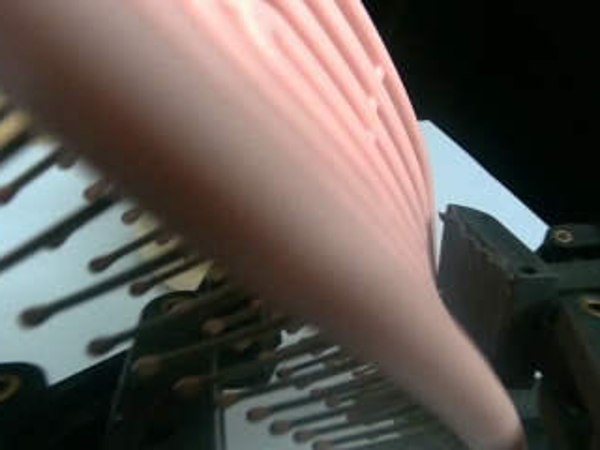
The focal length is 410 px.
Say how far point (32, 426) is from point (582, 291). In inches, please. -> About 4.5 in apart.
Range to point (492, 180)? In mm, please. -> The depth is 524 mm.
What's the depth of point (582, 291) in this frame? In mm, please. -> Looks like 94 mm.
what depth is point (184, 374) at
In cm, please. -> Approximately 7.4 cm.
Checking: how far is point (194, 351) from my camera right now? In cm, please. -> Depth: 7.9 cm.
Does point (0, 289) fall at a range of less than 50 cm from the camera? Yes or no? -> Yes
